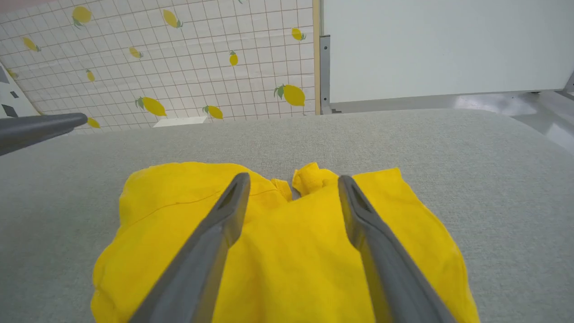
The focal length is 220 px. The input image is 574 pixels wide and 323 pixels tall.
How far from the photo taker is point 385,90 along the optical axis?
1.031 metres

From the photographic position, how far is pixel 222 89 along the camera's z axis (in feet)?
2.856

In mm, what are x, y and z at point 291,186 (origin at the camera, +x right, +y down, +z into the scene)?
(5, 27, 241)

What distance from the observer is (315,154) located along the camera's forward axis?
290mm

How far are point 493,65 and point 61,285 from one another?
4.691 ft

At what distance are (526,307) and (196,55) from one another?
946mm

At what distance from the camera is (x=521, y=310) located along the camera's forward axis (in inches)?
5.50

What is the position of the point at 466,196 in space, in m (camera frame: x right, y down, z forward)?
(0.180, 0.035, 0.220)

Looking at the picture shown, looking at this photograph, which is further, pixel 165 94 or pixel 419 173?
pixel 165 94

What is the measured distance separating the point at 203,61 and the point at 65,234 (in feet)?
2.418

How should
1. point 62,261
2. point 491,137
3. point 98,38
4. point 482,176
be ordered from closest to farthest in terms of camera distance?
point 62,261
point 482,176
point 491,137
point 98,38

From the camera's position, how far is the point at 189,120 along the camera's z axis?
93.1cm

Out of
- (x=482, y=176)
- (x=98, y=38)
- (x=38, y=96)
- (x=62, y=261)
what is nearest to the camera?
(x=62, y=261)

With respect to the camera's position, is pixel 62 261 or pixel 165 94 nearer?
pixel 62 261

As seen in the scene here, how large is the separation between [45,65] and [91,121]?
263 millimetres

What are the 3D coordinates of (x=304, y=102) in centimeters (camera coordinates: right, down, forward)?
(7.3, -23.6, 89.3)

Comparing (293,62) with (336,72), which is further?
(336,72)

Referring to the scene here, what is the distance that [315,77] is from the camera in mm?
829

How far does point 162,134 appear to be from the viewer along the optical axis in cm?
38.6

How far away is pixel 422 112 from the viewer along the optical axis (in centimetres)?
38.6

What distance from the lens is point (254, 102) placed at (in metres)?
0.900

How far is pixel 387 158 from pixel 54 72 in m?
1.250

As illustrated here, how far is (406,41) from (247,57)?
65.0 cm
